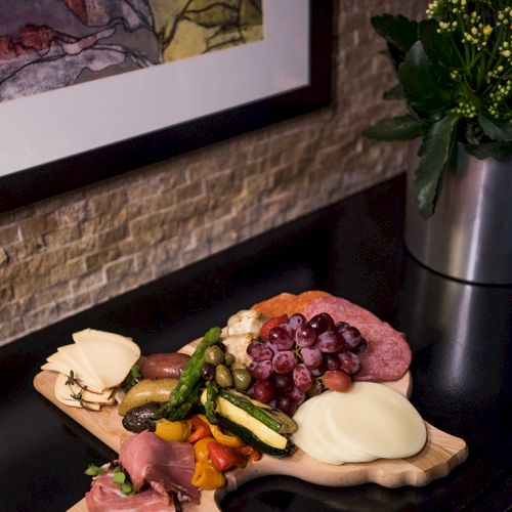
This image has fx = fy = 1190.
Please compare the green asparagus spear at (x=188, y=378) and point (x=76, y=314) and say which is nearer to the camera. The green asparagus spear at (x=188, y=378) is nearer.
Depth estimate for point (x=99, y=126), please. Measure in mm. 1221 millimeters from the camera.
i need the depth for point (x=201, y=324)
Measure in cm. It's about 125.7 centimeters away.
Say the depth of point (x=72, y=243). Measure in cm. Somewhere near 127.9 centimeters.
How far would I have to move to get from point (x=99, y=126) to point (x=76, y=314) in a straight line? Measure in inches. Straight line: 8.6 inches.
